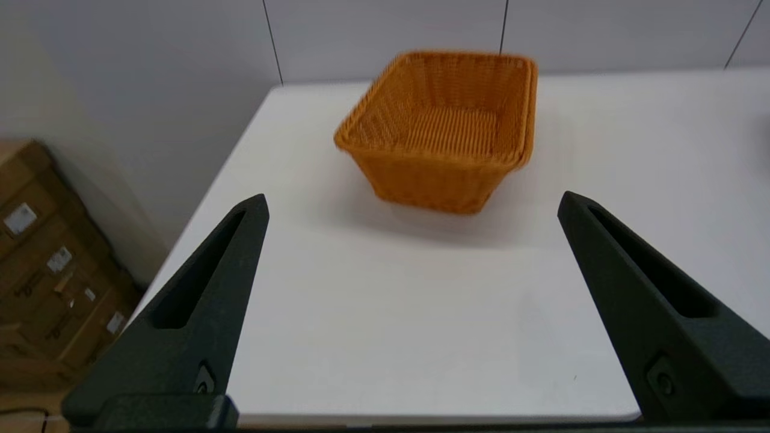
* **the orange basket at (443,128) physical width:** 20 centimetres
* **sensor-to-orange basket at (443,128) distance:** 56 centimetres
